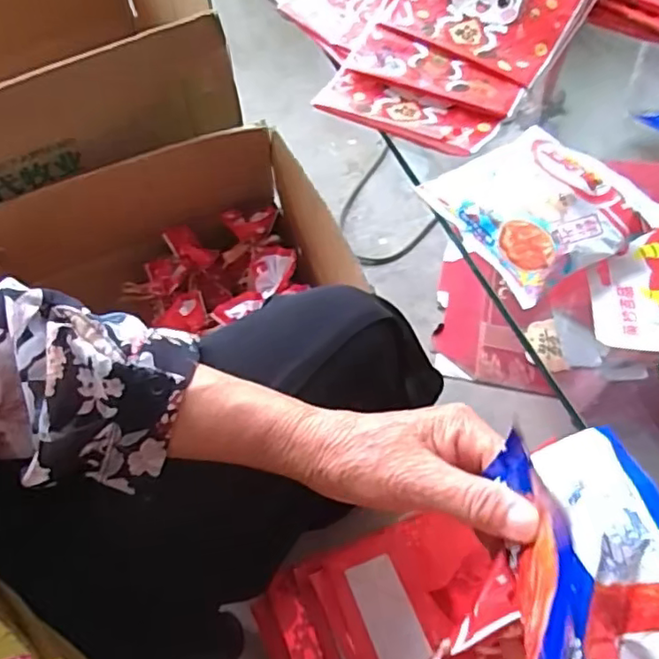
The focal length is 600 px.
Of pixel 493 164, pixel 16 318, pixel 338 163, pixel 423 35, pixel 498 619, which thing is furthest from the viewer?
pixel 338 163

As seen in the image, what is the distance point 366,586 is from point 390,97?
1.390 feet

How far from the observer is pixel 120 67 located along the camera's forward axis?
2.242 feet

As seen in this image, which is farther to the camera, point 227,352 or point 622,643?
point 227,352

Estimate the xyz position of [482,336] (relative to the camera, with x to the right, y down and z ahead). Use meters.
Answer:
(0.236, 0.011, 0.938)

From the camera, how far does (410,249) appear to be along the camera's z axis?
3.354 ft

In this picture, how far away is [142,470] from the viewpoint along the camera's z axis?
32.4cm

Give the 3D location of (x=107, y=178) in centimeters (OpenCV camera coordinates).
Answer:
(-26.2, -17.8, 70.7)

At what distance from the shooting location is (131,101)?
707mm

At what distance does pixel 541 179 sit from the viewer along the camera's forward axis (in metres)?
0.400

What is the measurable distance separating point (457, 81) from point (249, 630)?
25.40 inches

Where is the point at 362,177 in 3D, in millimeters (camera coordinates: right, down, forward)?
(60, -280, 1114)

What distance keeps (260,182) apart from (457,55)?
341 millimetres

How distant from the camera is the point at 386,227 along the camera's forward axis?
3.471 feet

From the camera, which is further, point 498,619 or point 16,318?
point 16,318

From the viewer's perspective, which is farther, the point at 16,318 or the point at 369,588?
the point at 369,588

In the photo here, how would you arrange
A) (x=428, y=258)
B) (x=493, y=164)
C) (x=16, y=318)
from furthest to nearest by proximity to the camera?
(x=428, y=258), (x=493, y=164), (x=16, y=318)

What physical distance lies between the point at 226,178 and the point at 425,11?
12.97 inches

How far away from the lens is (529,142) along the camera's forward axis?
1.389 ft

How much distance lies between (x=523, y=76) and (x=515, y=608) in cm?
41.6

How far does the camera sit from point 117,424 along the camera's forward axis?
1.005ft

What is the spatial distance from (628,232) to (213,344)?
0.920ft

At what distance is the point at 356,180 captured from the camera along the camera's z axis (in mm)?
1116
